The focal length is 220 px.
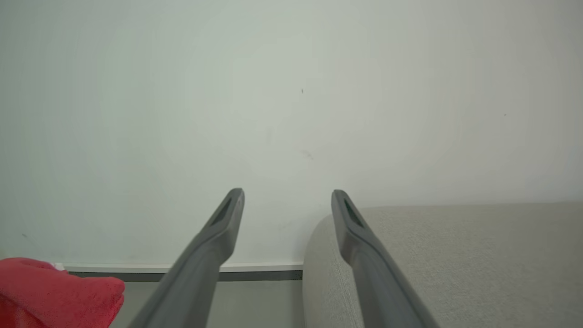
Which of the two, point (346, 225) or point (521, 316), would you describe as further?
point (521, 316)

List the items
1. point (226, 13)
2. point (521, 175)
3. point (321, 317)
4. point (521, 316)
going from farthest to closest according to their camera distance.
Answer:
point (521, 175) → point (226, 13) → point (321, 317) → point (521, 316)

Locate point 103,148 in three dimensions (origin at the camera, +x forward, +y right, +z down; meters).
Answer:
(0.576, -0.496, -0.090)

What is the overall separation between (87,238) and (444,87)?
1.12 m

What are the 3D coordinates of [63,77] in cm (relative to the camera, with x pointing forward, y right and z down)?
(51.0, -55.3, -25.7)

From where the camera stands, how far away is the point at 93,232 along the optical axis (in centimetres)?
66.8

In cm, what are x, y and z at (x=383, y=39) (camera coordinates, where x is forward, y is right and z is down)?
(50.1, 21.8, -33.1)

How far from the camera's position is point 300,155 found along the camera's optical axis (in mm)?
600

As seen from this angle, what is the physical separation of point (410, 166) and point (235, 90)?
0.51m

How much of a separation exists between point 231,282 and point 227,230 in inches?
29.88

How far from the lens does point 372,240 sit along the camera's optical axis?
0.247 ft

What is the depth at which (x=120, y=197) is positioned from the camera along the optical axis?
2.061ft

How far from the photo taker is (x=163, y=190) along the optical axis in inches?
24.63

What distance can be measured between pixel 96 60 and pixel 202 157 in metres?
0.33

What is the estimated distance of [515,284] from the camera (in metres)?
0.26

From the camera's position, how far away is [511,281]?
10.57 inches

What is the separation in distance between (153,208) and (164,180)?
0.10m

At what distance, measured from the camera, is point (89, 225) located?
25.95 inches

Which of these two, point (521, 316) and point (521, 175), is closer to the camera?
point (521, 316)

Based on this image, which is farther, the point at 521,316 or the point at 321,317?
the point at 321,317

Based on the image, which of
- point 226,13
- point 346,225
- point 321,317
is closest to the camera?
point 346,225

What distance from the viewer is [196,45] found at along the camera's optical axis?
0.50 metres

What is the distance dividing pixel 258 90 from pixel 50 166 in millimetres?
622
